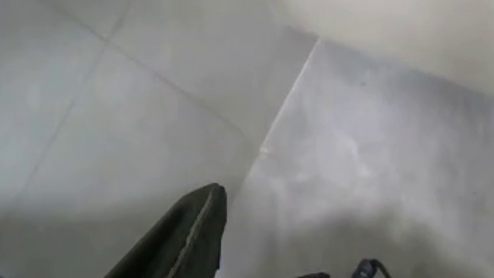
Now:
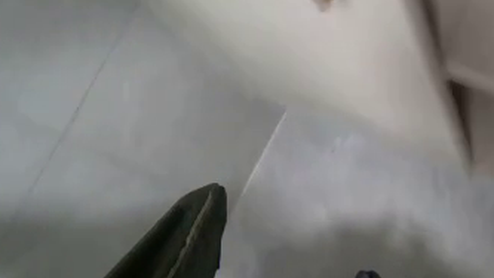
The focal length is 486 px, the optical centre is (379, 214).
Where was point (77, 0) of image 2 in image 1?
out of view
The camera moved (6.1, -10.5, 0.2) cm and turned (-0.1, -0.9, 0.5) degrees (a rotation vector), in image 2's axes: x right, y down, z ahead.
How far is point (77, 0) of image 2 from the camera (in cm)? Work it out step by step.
Same point in image 1: out of view, so can't triangulate
Depth: about 52.6 cm
